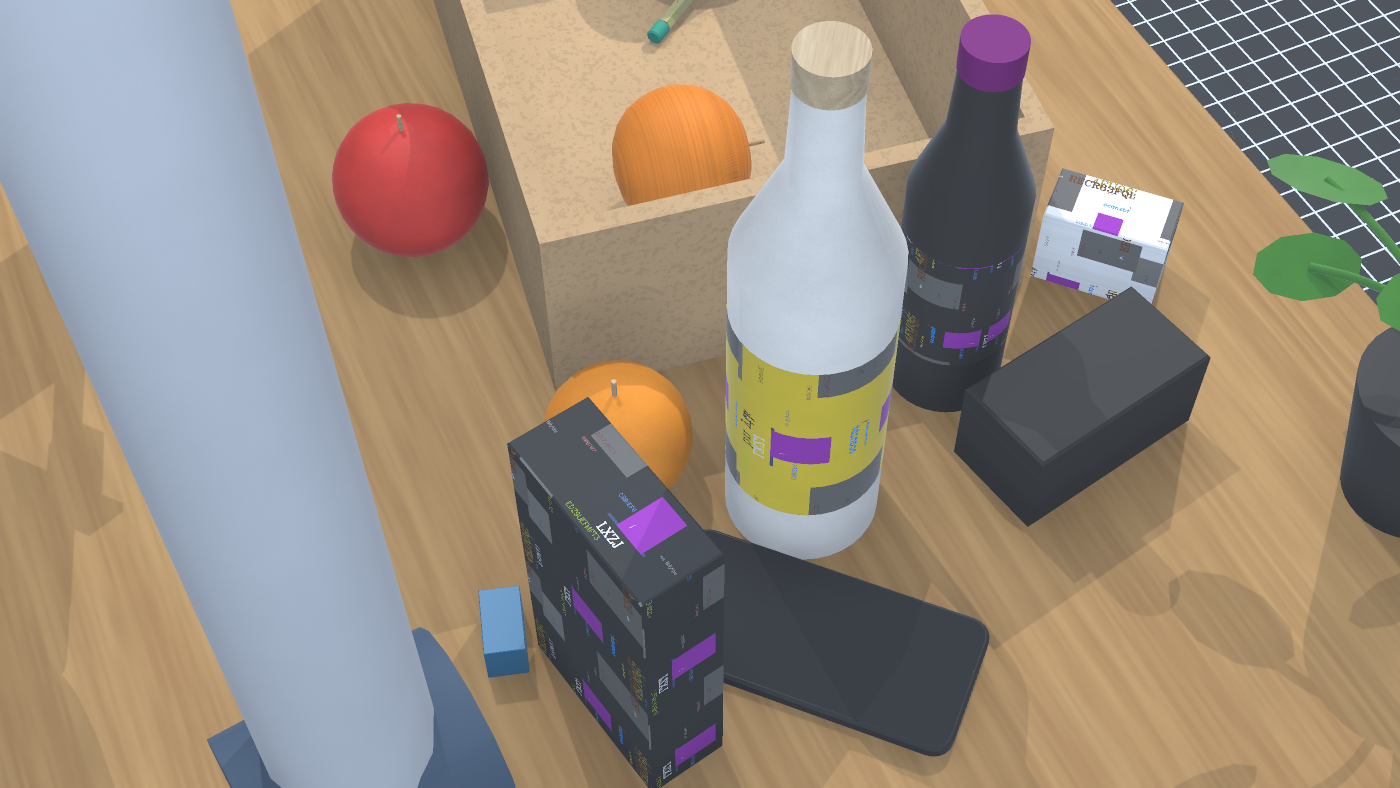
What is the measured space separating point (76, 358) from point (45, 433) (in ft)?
0.160

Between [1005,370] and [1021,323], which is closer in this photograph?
[1005,370]

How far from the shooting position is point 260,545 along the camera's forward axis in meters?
0.561

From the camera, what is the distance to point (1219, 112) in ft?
6.425

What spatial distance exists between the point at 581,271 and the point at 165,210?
17.95 inches

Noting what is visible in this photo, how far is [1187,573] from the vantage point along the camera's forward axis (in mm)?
909

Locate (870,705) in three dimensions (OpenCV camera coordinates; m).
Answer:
(0.078, 0.143, 0.859)

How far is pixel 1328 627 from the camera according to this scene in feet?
2.924

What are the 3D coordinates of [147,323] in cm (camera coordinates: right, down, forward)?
(-14.1, -1.8, 47.9)

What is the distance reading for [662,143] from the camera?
38.43 inches

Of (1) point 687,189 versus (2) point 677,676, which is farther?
(1) point 687,189

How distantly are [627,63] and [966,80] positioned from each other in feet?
1.160

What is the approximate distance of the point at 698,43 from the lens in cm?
112.5

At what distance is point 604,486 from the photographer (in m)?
0.739

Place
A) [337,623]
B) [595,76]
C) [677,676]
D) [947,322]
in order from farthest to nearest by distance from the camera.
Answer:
[595,76] > [947,322] > [677,676] > [337,623]

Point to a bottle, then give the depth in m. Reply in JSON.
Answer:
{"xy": [966, 223], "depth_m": 0.852}

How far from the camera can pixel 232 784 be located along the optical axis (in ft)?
2.299

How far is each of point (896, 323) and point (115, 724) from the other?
403mm
